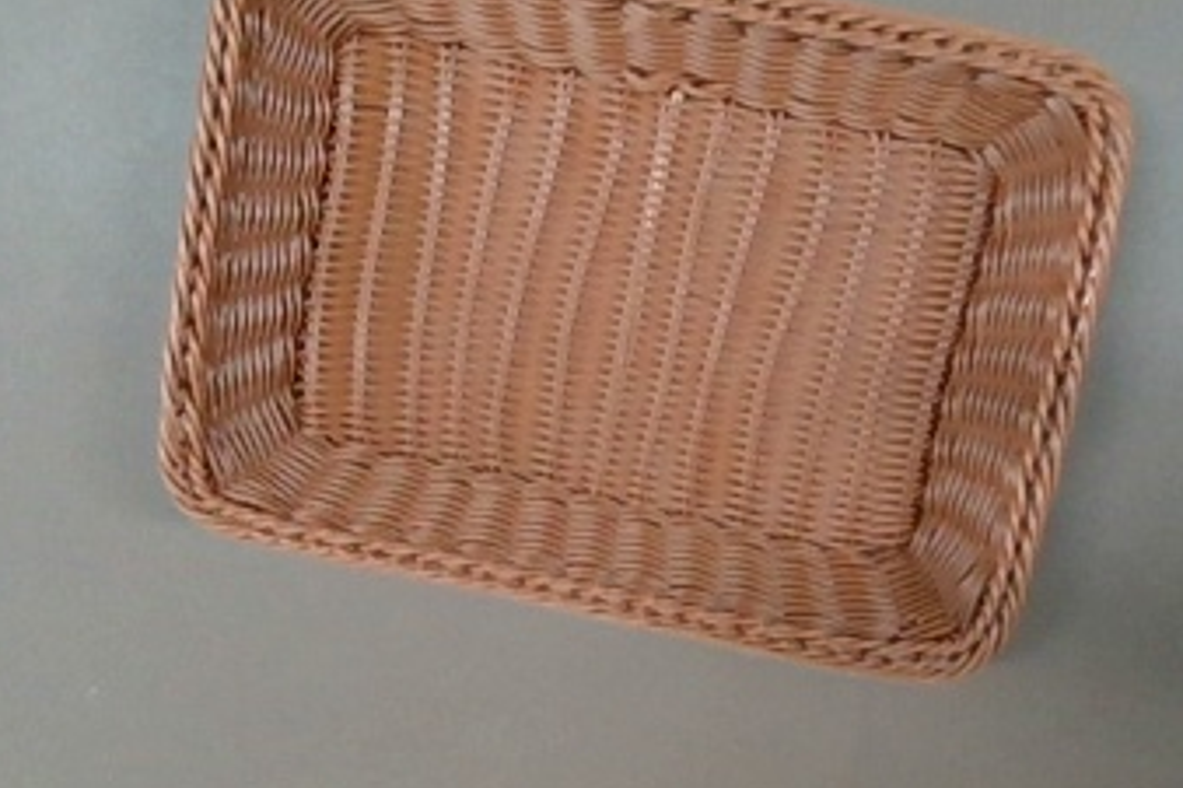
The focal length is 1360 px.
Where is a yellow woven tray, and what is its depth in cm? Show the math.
Location: (631, 288)
Endpoints: (192, 193), (1074, 383)
Apparent size = √((1074 − 192)² + (383 − 193)²) = 902 px
Physical size ≈ 34.1 cm
Depth = focal length × physical size ÷ apparent size = 1360 × 34.1 ÷ 902 = 51.4 cm
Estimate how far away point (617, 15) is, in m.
0.509
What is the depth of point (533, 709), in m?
0.611
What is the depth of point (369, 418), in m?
0.585
